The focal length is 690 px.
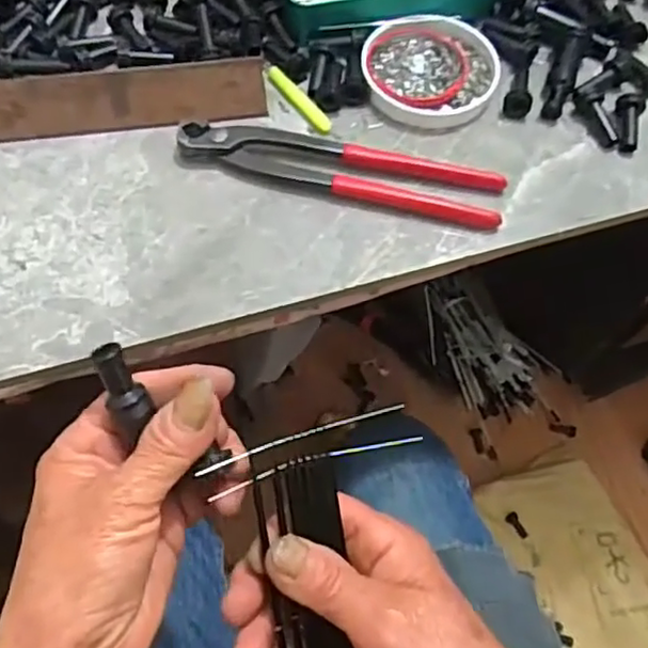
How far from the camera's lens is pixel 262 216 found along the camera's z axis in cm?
41.6

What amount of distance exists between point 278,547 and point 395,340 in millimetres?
971

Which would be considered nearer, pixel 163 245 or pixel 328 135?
pixel 163 245

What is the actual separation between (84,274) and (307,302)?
130mm

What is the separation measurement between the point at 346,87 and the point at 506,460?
878mm

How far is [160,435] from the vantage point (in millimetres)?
274

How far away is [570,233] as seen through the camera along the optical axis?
426 millimetres

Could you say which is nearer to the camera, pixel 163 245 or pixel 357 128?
pixel 163 245

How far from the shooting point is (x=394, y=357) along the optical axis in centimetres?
124.5

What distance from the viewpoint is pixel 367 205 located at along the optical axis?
1.374 feet

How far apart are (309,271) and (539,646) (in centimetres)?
32.3

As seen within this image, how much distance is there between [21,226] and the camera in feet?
1.326

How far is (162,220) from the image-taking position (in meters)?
0.411

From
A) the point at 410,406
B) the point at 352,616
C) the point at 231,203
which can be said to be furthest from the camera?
the point at 410,406

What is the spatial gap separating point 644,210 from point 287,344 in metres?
0.673

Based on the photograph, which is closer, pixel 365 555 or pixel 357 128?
pixel 365 555

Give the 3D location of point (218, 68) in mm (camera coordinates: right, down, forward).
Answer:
(-68, -164, 433)

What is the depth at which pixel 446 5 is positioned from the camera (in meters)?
0.492

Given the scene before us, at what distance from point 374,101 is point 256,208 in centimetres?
11.3

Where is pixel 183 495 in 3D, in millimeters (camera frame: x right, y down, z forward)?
(-64, 78, 316)

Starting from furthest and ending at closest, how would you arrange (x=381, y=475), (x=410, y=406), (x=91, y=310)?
(x=410, y=406), (x=381, y=475), (x=91, y=310)

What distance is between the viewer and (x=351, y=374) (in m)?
1.247

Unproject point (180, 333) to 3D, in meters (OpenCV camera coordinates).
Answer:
(-0.080, 0.005, 0.384)
